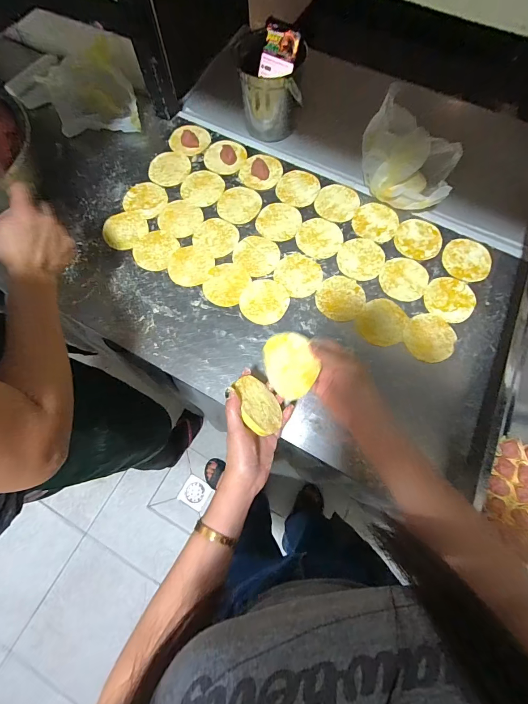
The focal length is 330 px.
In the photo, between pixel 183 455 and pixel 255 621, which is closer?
pixel 255 621

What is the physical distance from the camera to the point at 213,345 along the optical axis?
1.816 feet

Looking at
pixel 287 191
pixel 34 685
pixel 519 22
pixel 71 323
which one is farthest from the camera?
pixel 34 685

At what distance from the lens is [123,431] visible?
0.658 m

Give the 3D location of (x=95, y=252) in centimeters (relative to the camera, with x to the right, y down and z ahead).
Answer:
(-31.2, -18.4, 61.6)

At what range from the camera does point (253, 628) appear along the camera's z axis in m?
0.212

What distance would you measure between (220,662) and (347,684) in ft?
0.235

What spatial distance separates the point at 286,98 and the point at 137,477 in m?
1.250

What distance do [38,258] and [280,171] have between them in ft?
1.536

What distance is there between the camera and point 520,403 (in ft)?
2.639

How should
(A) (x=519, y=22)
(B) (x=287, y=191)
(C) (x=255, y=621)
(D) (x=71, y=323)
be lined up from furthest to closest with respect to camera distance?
1. (B) (x=287, y=191)
2. (D) (x=71, y=323)
3. (A) (x=519, y=22)
4. (C) (x=255, y=621)

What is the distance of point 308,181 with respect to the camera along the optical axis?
0.657 metres

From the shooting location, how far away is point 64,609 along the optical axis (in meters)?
1.150

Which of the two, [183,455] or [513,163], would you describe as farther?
[183,455]

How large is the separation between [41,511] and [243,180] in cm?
133.0

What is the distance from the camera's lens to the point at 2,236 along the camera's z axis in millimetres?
408

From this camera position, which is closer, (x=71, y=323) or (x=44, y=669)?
(x=71, y=323)

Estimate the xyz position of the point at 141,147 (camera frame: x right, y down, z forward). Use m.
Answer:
(-0.257, -0.428, 0.697)

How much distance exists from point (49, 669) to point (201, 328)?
4.429 feet

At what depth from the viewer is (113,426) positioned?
2.086 ft

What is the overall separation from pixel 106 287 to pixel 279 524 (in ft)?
3.186

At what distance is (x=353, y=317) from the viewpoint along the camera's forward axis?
56.7 centimetres

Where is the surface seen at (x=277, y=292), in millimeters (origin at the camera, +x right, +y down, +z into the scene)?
(23, -104, 582)
